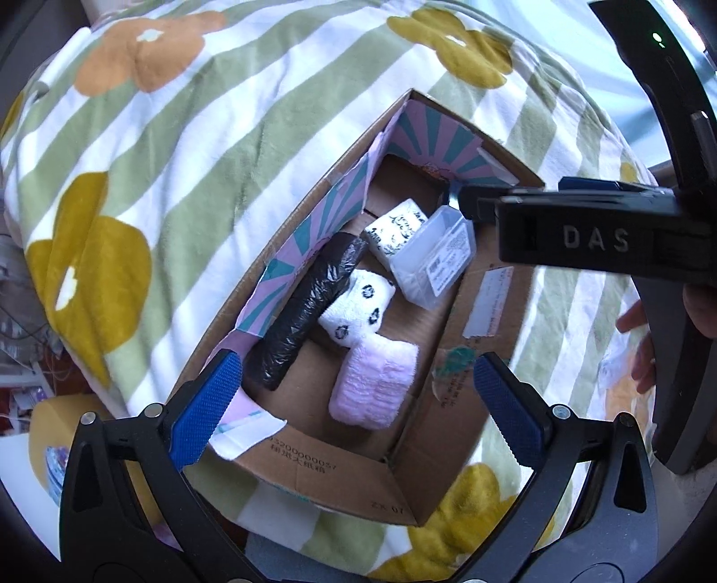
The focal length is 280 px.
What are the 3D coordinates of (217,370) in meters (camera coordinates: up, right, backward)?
(-0.035, -0.052, -0.087)

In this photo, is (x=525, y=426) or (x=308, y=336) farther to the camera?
(x=308, y=336)

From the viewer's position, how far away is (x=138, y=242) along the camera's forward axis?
0.22 metres

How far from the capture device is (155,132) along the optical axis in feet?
0.78

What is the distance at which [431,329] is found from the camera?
261 millimetres

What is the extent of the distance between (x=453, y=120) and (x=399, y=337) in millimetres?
213

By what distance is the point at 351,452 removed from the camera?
21.0 centimetres

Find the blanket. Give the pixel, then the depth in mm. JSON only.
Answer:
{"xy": [187, 179], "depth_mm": 239}

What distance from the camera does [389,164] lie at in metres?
0.29

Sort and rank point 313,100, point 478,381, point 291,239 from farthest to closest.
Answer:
point 313,100, point 291,239, point 478,381

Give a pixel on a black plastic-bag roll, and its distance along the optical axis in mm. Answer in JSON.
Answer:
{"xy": [309, 308], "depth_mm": 215}

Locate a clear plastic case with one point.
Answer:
[437,256]

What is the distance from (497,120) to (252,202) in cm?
37.1

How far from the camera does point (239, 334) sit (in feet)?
0.49

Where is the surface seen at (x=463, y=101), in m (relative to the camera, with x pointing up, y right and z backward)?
(0.259, 0.156, -0.330)

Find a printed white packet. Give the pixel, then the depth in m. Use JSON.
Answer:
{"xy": [397, 224], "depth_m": 0.255}

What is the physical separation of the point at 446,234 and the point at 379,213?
78 millimetres

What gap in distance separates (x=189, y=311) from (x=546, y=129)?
0.55 m

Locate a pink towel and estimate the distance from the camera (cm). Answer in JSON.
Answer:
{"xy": [377, 386], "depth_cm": 19.0}

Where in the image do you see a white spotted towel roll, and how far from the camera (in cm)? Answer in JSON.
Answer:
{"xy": [358, 308], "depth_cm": 21.6}

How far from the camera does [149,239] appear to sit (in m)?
0.23

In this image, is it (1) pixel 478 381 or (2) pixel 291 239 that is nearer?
(1) pixel 478 381

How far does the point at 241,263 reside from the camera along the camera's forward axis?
0.24 meters
